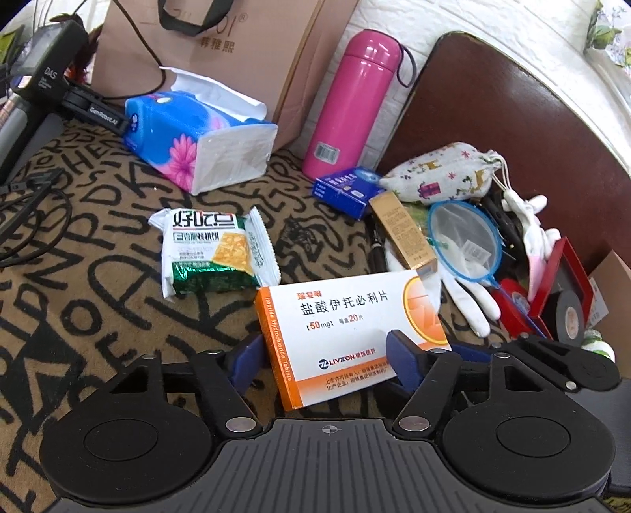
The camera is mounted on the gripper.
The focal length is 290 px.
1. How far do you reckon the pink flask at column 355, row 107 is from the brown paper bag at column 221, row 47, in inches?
6.6 inches.
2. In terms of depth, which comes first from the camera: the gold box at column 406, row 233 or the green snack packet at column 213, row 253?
The green snack packet.
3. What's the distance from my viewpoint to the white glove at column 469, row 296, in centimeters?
25.4 centimeters.
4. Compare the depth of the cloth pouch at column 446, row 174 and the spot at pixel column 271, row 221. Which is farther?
The cloth pouch at column 446, row 174.
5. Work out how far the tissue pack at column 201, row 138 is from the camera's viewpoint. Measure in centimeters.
19.1 centimeters.
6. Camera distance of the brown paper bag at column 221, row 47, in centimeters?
23.9 centimeters.
